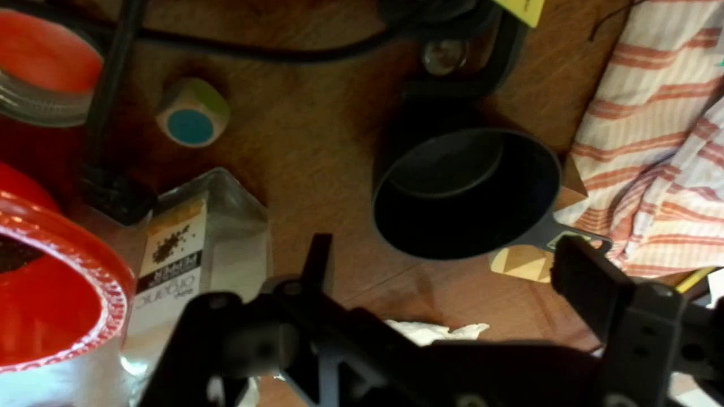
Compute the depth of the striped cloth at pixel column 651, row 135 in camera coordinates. About 22.2cm.
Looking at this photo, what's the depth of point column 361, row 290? About 29.7cm.
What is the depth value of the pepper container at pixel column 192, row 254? About 15.9cm.
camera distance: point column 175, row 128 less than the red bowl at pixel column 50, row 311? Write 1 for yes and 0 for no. 1
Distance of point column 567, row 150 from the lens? About 23.2cm.
